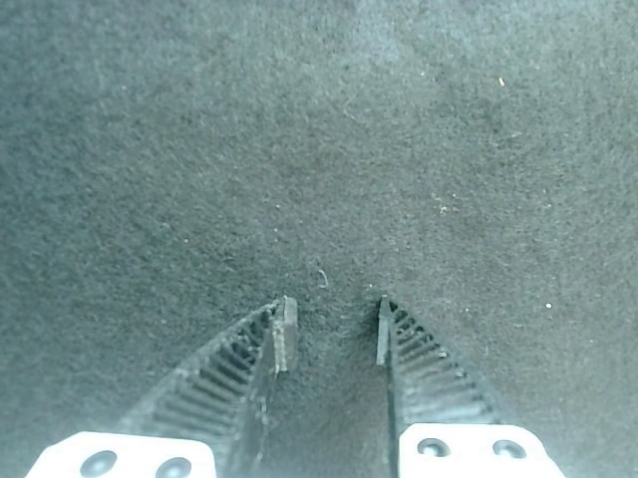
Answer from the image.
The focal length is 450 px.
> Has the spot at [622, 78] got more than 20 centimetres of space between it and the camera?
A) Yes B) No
B)
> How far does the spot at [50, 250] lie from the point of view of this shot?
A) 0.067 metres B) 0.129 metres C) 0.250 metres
B)
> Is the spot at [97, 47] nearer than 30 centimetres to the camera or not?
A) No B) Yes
B)
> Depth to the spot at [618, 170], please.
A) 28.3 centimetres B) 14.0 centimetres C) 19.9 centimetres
B)
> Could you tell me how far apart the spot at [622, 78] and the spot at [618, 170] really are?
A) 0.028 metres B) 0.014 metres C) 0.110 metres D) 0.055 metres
A)
